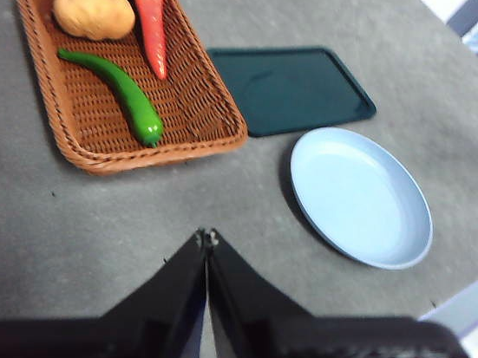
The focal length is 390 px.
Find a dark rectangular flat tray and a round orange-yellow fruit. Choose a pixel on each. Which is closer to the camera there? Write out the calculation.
Dark rectangular flat tray: pixel (291, 88), depth ≈ 59.7 cm
Round orange-yellow fruit: pixel (94, 10), depth ≈ 45.0 cm
Depths: 45.0 < 59.7
Answer: round orange-yellow fruit
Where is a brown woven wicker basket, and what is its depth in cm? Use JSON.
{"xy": [40, 59], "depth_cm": 37.9}
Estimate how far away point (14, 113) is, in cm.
40.9
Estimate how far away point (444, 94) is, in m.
0.762
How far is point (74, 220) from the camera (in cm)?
36.6
